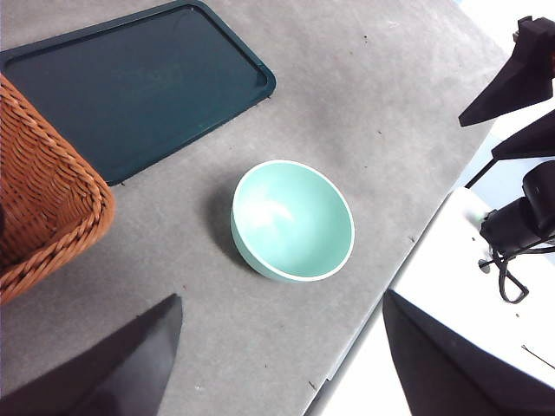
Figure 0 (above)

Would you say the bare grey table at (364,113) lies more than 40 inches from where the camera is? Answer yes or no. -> no
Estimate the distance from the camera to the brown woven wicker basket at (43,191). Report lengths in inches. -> approx. 12.0 inches
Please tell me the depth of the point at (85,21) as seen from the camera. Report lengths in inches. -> approx. 16.7 inches
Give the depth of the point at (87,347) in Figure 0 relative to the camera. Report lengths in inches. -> approx. 11.5 inches
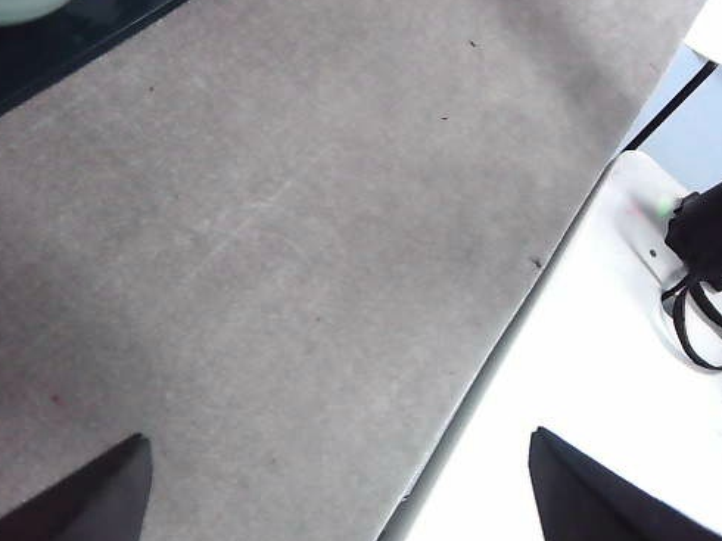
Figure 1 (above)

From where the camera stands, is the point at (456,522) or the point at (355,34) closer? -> the point at (456,522)
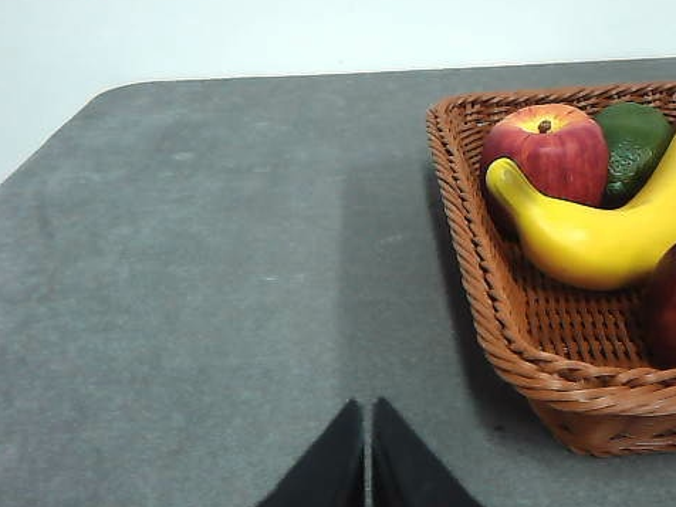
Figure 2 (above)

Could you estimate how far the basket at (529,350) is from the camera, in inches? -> approx. 8.4 inches
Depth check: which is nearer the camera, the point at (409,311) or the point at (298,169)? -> the point at (409,311)
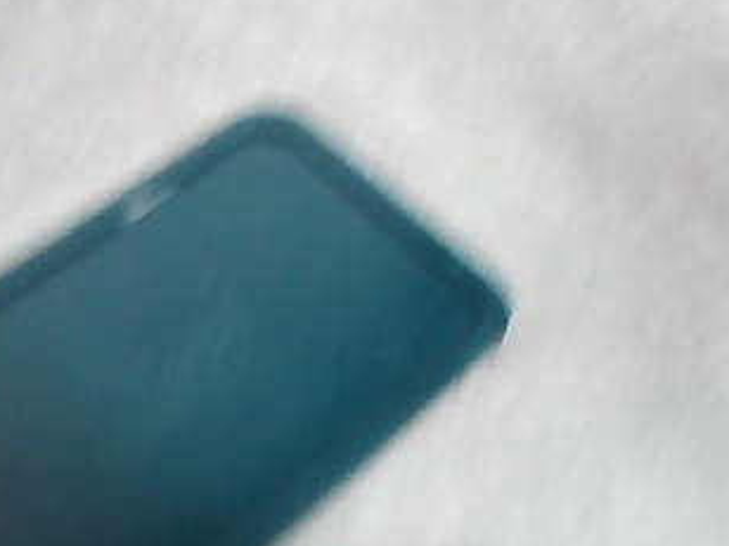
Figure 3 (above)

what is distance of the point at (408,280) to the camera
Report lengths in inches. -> approx. 18.7 inches
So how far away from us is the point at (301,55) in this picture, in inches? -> approx. 21.4 inches
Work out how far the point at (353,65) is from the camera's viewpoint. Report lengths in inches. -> approx. 21.5 inches
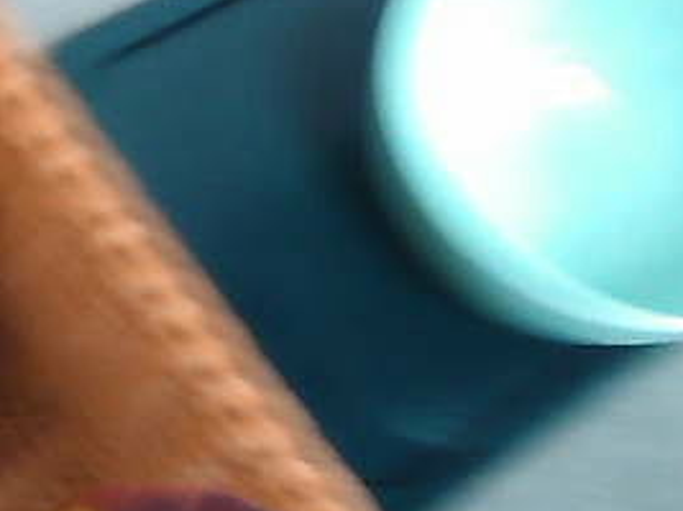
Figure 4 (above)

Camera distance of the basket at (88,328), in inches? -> approx. 10.1 inches
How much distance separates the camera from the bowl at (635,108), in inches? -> approx. 14.2 inches
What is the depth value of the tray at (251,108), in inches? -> approx. 13.5 inches
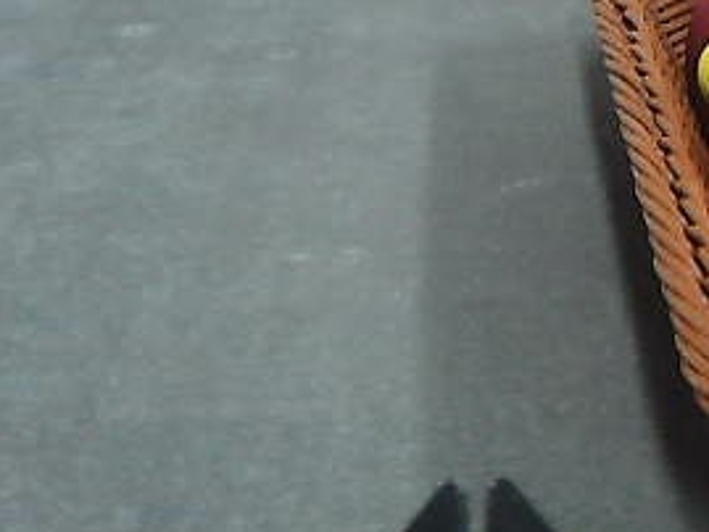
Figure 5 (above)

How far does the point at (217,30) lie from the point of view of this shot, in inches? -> approx. 20.7 inches
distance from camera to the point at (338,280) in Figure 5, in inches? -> approx. 14.2 inches
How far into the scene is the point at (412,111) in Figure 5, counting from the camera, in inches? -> approx. 17.6 inches
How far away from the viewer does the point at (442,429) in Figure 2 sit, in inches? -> approx. 10.5 inches
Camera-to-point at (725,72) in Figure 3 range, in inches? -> approx. 23.2 inches
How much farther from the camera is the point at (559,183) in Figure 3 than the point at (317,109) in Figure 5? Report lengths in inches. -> 2.8 inches
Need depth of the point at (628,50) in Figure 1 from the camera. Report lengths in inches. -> approx. 21.4 inches
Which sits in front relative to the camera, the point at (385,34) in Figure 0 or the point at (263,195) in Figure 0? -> the point at (263,195) in Figure 0
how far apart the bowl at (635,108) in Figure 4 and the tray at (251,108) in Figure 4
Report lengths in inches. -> approx. 4.4 inches
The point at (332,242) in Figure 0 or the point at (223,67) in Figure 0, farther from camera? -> the point at (223,67) in Figure 0
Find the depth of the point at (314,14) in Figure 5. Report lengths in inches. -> approx. 21.0 inches
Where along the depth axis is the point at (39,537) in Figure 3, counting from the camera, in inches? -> approx. 15.0 inches
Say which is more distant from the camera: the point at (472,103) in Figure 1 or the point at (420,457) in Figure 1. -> the point at (472,103) in Figure 1
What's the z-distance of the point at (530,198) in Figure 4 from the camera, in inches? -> approx. 14.0 inches
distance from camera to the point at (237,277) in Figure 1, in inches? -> approx. 12.6 inches
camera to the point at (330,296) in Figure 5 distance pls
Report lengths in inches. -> approx. 13.9 inches
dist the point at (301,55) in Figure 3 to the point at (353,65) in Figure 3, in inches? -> approx. 1.0 inches
